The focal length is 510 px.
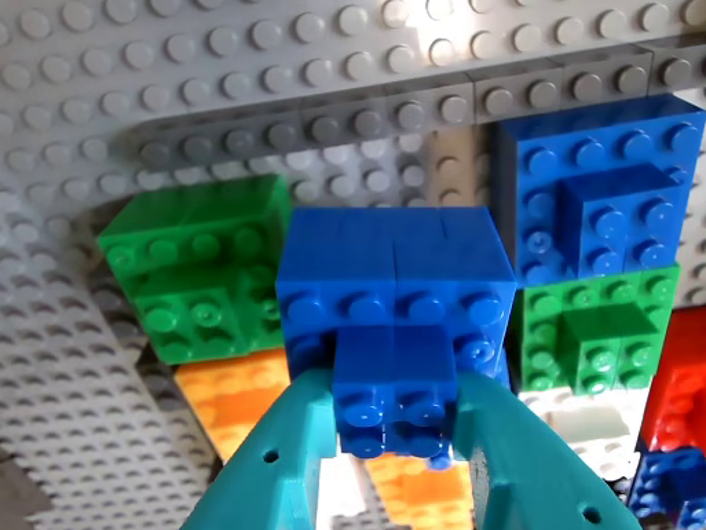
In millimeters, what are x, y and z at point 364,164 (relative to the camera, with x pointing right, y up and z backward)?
(2, 20, -106)

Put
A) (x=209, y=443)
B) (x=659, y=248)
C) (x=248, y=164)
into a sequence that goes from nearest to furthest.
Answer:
(x=659, y=248) → (x=248, y=164) → (x=209, y=443)

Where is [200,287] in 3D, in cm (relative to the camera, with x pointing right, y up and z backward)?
(-2.5, -0.4, -8.5)

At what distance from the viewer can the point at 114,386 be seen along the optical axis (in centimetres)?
13.9

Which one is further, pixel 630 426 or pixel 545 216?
pixel 630 426

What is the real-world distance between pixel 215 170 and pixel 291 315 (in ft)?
0.150

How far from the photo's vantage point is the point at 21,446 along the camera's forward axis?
15.8cm

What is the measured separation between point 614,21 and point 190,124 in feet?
0.248

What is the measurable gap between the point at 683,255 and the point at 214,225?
10.7cm

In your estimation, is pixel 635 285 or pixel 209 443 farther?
pixel 209 443

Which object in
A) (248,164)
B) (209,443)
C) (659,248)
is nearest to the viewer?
(659,248)

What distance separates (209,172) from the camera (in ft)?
0.345

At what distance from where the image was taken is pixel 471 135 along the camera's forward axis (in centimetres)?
10.4

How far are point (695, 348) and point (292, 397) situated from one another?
3.95 inches

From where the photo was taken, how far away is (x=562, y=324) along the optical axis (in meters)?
0.103

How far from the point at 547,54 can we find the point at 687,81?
0.024 m

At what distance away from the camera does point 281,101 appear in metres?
0.097

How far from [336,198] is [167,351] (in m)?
0.046

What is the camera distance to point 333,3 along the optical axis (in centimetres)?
9.0

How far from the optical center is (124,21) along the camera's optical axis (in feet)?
0.292

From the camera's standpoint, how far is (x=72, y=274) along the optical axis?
11.8 cm

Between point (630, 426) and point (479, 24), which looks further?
point (630, 426)

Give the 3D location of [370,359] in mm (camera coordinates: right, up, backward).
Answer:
(2, -13, -69)
